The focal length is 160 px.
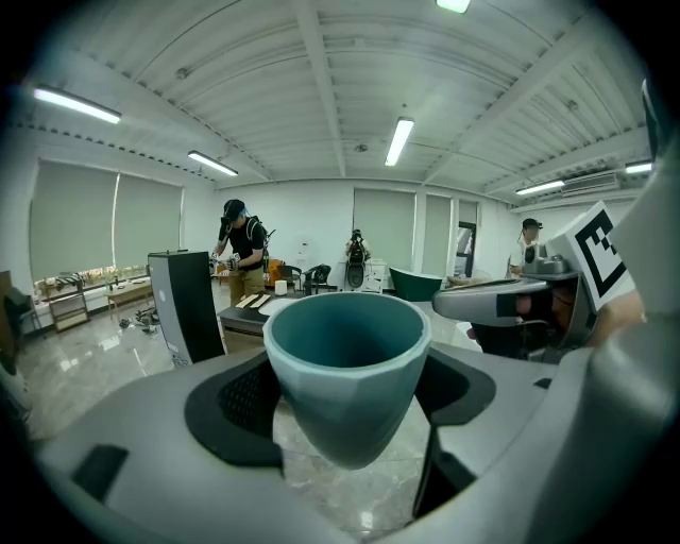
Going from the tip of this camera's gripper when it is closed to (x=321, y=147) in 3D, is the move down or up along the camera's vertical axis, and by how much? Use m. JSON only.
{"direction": "up", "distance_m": 2.160}

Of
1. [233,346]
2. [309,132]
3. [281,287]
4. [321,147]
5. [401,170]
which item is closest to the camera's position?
[233,346]

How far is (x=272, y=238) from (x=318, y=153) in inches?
85.49

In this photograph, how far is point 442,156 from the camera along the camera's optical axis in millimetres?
2181

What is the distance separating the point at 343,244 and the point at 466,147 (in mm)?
2898

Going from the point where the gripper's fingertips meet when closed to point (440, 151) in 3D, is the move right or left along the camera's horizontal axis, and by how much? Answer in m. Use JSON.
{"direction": "right", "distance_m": 1.641}

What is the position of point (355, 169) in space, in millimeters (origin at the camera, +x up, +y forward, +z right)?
(2164, 3140, 301)

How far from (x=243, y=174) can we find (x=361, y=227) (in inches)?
127.60

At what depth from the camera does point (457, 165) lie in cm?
231.0

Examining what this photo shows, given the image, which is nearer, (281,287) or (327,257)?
(281,287)

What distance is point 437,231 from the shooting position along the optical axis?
3.45 meters

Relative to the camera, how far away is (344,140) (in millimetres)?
2157

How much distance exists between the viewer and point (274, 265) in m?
3.48

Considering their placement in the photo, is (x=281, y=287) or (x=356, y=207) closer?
(x=281, y=287)

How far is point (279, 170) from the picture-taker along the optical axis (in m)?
3.25

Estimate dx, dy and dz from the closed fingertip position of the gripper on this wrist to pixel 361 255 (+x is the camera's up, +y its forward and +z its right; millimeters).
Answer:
(290, 2652, 345)

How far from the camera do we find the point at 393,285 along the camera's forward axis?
350.6 cm

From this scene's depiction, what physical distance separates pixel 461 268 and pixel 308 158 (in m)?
4.45

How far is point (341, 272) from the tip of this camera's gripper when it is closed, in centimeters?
311.6

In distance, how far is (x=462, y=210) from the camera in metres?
3.34

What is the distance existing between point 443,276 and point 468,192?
87.42 inches

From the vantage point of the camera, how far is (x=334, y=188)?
3437 millimetres

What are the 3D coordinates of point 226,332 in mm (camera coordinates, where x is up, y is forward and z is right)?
(-331, 702, -600)

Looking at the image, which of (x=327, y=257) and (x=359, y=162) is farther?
(x=327, y=257)

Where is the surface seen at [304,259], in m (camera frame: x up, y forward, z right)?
(0.202, 3.424, -0.807)

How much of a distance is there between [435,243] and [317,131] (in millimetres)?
3362

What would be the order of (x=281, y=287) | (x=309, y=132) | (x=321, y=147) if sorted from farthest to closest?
(x=321, y=147) → (x=309, y=132) → (x=281, y=287)
